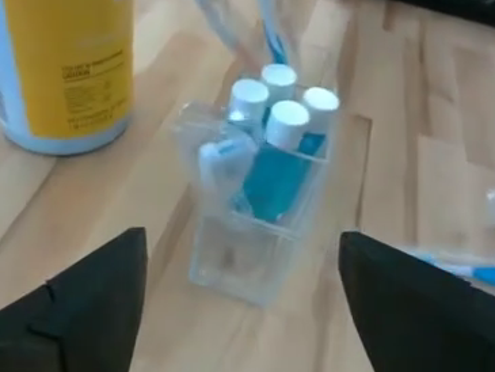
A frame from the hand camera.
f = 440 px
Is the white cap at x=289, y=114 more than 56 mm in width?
No.
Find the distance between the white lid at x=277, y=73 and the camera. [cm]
27.7
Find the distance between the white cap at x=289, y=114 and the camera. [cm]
25.5
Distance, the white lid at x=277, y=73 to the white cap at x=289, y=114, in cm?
3.6
